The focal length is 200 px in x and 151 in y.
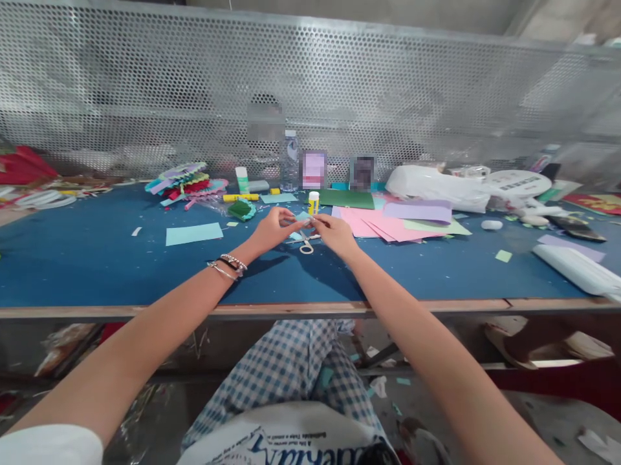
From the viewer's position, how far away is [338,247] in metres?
0.335

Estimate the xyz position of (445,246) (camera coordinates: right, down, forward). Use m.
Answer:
(0.302, 0.041, 0.464)

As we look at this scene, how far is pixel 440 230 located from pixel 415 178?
0.738 feet

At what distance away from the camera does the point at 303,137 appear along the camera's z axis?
0.625m

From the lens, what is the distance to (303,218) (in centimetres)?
38.2

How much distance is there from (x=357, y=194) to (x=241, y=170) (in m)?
0.383

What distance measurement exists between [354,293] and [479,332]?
1.332 metres

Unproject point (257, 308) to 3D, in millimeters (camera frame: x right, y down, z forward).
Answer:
(-77, 145, 290)

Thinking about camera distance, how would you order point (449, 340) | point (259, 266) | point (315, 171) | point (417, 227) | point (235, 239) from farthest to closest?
point (315, 171)
point (417, 227)
point (235, 239)
point (259, 266)
point (449, 340)

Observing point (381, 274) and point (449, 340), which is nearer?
point (449, 340)

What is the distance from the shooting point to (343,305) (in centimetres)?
30.7

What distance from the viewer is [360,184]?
0.727 meters

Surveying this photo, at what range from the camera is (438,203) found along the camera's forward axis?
60.6cm

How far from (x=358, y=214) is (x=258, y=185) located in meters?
0.355

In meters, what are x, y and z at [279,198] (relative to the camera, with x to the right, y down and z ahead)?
(-0.098, -0.145, 0.641)

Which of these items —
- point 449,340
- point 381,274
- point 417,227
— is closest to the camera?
point 449,340

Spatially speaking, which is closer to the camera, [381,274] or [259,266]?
[381,274]

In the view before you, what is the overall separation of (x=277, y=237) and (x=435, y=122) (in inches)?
27.42

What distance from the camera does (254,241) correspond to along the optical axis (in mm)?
330

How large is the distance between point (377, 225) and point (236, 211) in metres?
0.360

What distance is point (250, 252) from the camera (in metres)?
0.319

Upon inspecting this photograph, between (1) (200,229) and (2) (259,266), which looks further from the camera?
(1) (200,229)

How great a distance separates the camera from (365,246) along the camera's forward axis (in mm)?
445
